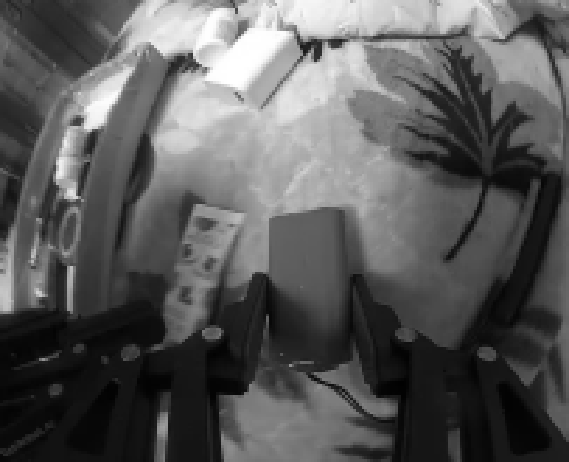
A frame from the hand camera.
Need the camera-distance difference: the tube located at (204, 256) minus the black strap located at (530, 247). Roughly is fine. 61 mm
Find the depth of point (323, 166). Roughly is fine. 142 mm
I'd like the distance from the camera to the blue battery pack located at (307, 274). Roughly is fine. 111 mm
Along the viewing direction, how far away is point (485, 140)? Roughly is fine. 112 mm
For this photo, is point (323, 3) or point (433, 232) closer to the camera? point (433, 232)
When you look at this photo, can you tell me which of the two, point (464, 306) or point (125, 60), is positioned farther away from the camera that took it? point (125, 60)
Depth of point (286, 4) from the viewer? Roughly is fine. 154 mm
